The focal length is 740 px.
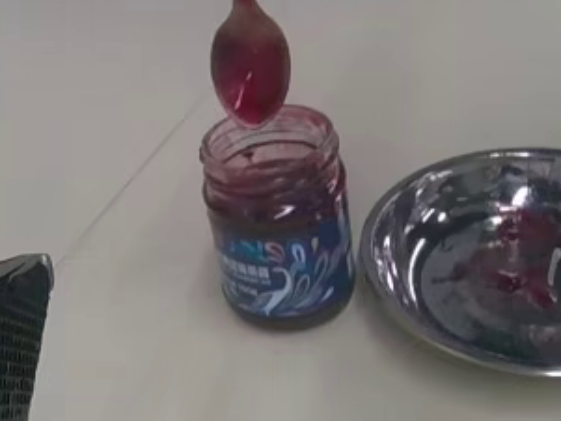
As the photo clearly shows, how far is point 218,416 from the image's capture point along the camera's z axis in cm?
27.3

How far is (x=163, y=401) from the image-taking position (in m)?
0.28

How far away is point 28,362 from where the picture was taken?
0.09m

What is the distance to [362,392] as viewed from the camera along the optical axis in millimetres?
274

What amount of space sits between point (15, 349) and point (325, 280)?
20.8 centimetres

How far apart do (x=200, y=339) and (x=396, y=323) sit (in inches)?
3.17

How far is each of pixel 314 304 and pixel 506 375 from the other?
7.6 cm

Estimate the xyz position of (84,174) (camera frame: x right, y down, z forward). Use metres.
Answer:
(-0.114, -0.021, 0.422)

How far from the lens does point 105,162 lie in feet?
1.41

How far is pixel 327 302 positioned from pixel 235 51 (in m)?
0.11

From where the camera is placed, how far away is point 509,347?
0.902 feet

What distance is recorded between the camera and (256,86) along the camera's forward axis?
0.844 feet

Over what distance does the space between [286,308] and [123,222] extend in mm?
126

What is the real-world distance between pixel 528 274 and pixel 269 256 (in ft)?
0.37

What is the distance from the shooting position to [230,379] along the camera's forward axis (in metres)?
0.29

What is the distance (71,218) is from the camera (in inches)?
15.23

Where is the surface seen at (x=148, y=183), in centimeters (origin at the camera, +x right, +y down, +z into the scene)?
(-7.4, -1.5, 40.5)

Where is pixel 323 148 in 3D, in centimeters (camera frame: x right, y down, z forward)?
(1.5, -2.3, 27.2)
